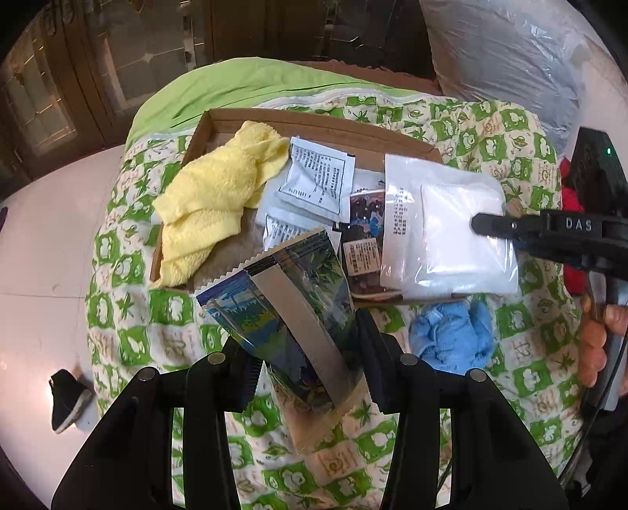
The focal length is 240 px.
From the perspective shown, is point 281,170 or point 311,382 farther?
point 281,170

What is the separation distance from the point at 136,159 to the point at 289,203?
0.804 ft

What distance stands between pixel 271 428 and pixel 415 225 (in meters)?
0.205

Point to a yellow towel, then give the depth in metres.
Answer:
(208,204), 0.165 metres

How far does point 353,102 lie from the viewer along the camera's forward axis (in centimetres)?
28.3

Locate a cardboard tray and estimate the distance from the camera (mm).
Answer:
(314,122), 254 mm

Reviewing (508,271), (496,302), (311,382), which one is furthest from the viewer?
(496,302)

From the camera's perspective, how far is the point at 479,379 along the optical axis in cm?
6.0

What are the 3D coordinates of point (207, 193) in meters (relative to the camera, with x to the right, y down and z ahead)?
(-0.077, -0.047, 0.165)

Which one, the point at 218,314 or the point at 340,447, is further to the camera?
the point at 340,447

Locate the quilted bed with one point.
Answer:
(130,314)

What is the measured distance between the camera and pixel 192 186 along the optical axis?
161 millimetres

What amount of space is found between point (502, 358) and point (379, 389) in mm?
233

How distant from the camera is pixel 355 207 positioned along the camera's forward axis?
211mm

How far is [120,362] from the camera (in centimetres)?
15.0

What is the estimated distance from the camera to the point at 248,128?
0.182 meters

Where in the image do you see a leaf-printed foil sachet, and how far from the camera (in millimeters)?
(291,314), 87 millimeters

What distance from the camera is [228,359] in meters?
0.078

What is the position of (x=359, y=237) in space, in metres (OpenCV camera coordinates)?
(0.042, -0.017, 0.207)

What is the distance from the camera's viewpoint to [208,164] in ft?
0.552

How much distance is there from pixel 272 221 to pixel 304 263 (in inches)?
4.11
